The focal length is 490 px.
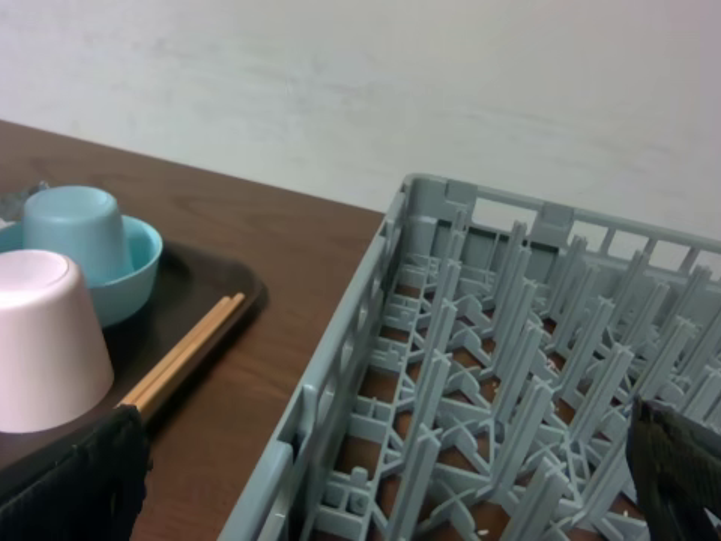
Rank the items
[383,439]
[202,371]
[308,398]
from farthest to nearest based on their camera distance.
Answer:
[202,371] → [383,439] → [308,398]

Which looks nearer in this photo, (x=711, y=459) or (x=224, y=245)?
(x=711, y=459)

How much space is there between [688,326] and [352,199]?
40.6cm

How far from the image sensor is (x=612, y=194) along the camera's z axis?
54.2 centimetres

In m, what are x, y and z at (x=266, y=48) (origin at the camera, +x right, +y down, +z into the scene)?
(-0.110, -0.261, 0.575)

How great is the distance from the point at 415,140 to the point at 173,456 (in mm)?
429

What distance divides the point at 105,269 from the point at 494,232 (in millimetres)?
334

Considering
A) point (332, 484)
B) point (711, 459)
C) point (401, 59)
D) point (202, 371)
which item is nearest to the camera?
point (711, 459)

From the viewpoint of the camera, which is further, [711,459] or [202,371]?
[202,371]

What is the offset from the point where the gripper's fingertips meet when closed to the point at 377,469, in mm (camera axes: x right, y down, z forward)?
(7, 77, 177)

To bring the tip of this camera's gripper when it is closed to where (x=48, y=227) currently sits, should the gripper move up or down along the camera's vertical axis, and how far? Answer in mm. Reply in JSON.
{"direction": "up", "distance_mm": 62}

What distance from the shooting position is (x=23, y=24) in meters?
0.644

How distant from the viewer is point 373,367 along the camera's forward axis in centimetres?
35.5

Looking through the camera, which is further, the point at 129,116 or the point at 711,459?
the point at 129,116

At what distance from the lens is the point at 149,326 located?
0.370 meters

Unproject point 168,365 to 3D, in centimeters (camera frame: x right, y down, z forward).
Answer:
(-12.7, 6.3, 32.8)

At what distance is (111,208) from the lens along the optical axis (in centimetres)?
33.9

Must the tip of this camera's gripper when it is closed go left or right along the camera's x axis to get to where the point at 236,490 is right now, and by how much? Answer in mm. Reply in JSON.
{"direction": "left", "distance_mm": 70}

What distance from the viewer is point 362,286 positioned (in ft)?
0.909

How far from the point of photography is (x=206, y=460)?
28.1 centimetres

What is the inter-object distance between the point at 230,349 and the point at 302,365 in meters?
0.055

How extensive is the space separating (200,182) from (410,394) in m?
0.427

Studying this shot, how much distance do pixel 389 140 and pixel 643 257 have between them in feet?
1.006

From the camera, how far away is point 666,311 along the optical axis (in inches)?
16.96

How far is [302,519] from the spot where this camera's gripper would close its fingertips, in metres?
0.159

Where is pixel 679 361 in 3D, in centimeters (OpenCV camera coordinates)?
(26.3, 7.5, 38.9)

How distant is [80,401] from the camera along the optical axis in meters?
0.287
